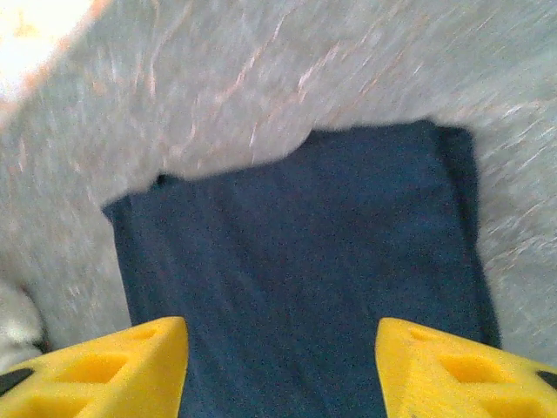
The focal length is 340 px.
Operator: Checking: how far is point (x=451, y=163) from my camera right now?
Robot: 16.6 centimeters
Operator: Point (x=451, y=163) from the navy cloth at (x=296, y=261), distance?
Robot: 9.8 centimeters
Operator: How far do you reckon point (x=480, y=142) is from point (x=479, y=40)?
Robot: 4.9 centimeters
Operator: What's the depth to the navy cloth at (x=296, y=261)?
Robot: 20.0 centimeters
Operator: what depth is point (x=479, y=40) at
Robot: 16.5 centimeters
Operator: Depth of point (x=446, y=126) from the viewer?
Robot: 17.7 centimeters
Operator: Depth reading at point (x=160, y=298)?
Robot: 25.2 centimeters
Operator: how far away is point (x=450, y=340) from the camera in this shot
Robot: 7.6 centimeters
